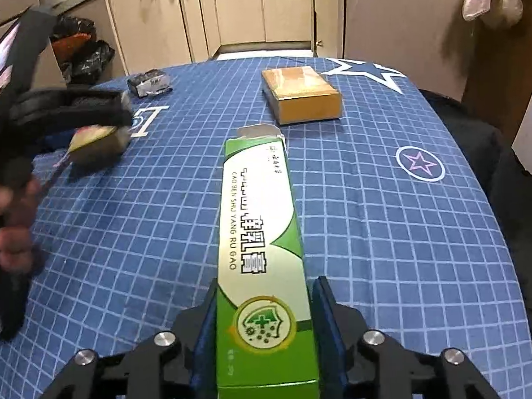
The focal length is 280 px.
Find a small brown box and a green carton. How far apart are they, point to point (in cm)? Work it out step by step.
Small brown box: at (298, 95), depth ≈ 20.6 cm
Green carton: at (266, 359), depth ≈ 8.3 cm
Gap in the image plane ≈ 14.9 cm
Depth gap = 20.6 - 8.3 = 12.3 cm
Straight-line distance = √(gap in the image plane² + depth gap²) = √(14.9² + 12.3²) = 19.3 cm
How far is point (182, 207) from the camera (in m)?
0.168
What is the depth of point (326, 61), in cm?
33.4
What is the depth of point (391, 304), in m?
0.119
